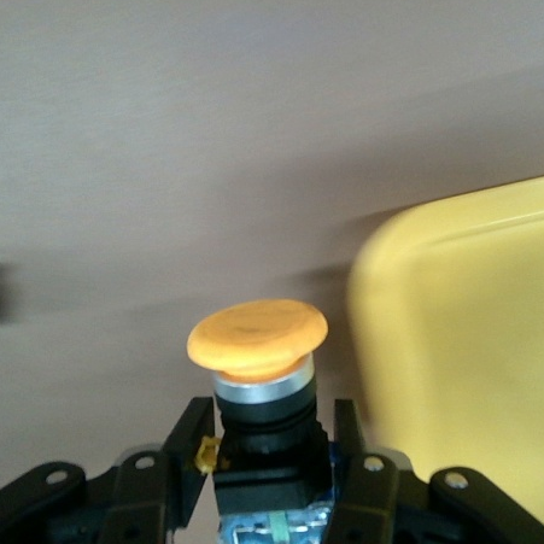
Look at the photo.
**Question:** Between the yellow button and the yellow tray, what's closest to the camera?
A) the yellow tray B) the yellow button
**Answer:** B) the yellow button

